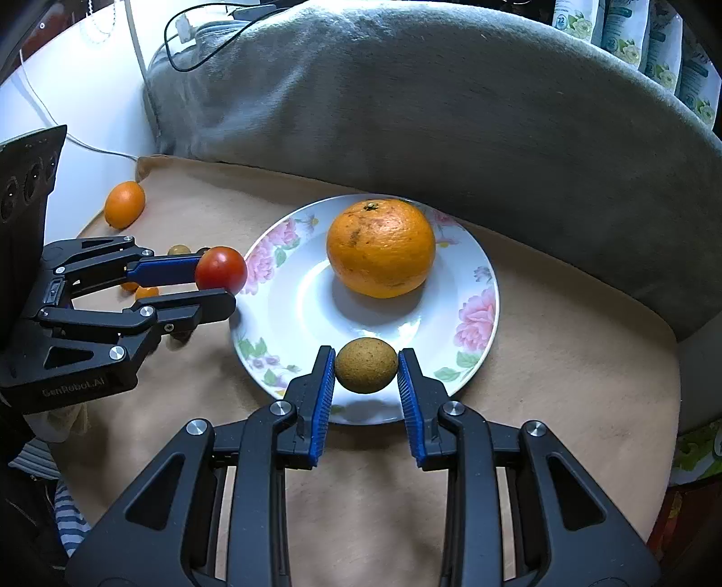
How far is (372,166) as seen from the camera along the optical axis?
0.709 ft

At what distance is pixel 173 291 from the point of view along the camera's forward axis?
0.22 metres

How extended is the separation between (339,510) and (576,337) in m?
0.20

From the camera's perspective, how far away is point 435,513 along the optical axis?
0.11 meters

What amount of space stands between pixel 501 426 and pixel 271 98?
0.28 m

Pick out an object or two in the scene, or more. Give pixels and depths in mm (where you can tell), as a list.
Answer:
- oval orange fruit [125,204]
- small brown-green fruit [367,365]: 109 mm
- tomato [221,269]: 132 mm

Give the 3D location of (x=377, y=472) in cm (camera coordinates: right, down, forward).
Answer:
(0.8, 10.7, 13.2)

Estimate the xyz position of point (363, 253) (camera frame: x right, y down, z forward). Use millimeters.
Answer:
(0, -18, 160)

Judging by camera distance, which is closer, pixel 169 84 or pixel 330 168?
pixel 330 168

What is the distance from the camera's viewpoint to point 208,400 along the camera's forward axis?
0.527 feet

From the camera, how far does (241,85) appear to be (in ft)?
0.67

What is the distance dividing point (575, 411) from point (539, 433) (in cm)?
12.6

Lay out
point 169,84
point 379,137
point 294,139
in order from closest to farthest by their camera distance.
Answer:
point 379,137, point 294,139, point 169,84

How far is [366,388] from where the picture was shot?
0.358 feet

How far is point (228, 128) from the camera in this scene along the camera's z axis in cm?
24.4

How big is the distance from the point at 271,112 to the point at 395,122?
11.7cm

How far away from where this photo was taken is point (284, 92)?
7.36 inches

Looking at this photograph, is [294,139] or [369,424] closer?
[369,424]
